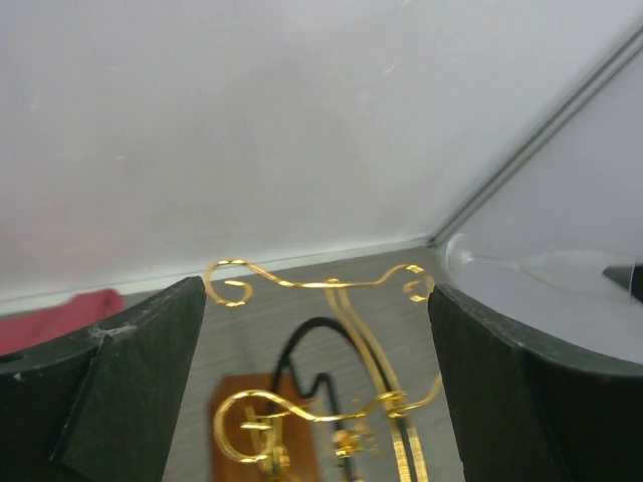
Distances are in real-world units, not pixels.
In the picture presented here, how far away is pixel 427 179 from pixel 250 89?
416 mm

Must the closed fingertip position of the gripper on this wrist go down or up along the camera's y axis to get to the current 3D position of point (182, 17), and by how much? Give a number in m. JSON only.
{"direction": "up", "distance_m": 0.204}

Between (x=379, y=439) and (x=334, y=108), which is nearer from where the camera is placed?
(x=334, y=108)

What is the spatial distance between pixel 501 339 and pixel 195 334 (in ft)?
0.331

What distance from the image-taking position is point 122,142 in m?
0.393

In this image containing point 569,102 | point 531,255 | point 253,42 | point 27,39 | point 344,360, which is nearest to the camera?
point 27,39

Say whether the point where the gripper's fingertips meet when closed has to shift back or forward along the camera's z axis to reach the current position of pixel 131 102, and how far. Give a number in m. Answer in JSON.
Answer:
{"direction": "forward", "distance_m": 0.214}

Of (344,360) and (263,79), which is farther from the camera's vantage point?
(344,360)

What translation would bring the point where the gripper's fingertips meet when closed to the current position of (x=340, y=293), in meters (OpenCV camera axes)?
(0.035, 0.076, 0.574)

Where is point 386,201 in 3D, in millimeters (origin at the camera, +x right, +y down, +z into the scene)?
(119, -77, 727)

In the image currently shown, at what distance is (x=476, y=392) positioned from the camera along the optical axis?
104 millimetres

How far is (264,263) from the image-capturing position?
2.288ft

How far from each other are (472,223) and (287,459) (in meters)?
0.637

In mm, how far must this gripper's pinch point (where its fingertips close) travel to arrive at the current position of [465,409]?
65

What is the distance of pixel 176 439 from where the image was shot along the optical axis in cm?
47.6

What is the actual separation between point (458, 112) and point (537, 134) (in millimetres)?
239

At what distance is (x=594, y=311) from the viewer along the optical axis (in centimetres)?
70.6

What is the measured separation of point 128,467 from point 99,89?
34.7cm

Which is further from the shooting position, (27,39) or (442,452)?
(442,452)

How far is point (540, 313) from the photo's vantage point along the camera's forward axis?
2.583 feet

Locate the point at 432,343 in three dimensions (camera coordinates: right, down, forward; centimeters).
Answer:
(20.8, 19.0, 74.1)

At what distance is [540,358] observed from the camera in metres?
0.077

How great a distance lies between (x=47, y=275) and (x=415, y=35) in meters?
0.536

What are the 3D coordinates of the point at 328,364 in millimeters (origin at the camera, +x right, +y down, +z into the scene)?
(10, 192, 624)

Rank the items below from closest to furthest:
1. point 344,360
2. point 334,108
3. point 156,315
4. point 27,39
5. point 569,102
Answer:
point 156,315, point 27,39, point 334,108, point 344,360, point 569,102

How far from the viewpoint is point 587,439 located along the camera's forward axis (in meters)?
0.063

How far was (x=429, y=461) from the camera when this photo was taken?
59.4 cm
